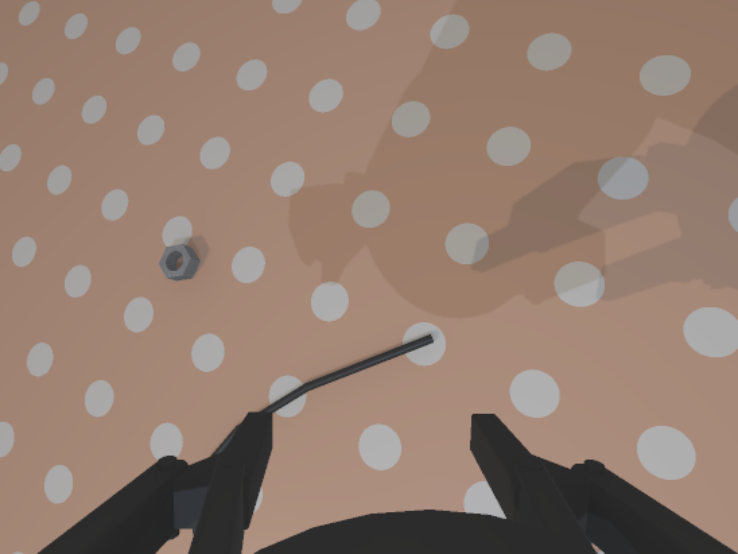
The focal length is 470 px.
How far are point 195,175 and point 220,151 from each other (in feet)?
0.072

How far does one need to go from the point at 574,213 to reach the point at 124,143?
285 millimetres

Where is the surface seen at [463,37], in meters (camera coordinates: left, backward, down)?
(-0.053, -0.266, -0.135)

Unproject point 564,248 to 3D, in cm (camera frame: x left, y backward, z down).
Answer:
(-9.4, -23.3, -1.4)

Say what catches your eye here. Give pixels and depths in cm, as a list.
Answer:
- nut (173, 258): 28.1 cm

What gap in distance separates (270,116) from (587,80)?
178mm

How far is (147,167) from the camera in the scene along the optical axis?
305 mm

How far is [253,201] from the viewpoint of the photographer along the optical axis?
0.280 meters

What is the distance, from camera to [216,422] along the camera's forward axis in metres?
0.261

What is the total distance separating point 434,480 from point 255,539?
0.099m

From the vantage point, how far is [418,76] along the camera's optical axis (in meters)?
0.269

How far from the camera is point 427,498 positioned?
0.747ft

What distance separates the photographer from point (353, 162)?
26.9cm

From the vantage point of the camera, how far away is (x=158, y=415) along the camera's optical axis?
0.270 metres

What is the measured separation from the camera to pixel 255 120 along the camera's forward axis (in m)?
0.291
